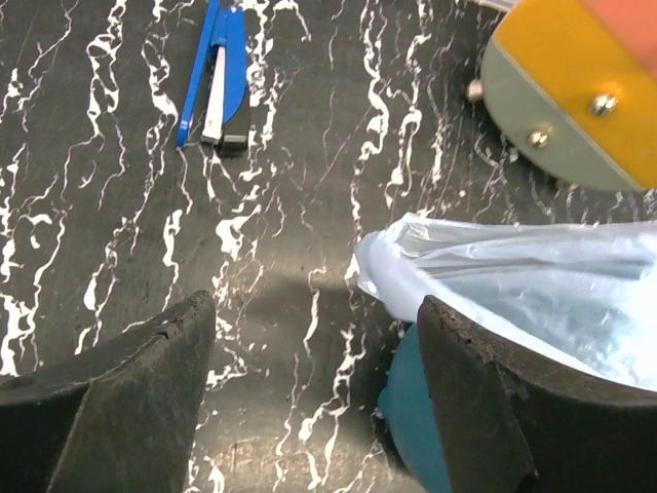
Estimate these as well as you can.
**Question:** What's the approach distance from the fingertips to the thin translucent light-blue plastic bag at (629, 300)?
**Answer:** 20 millimeters

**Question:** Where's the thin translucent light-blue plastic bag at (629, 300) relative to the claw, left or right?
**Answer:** right

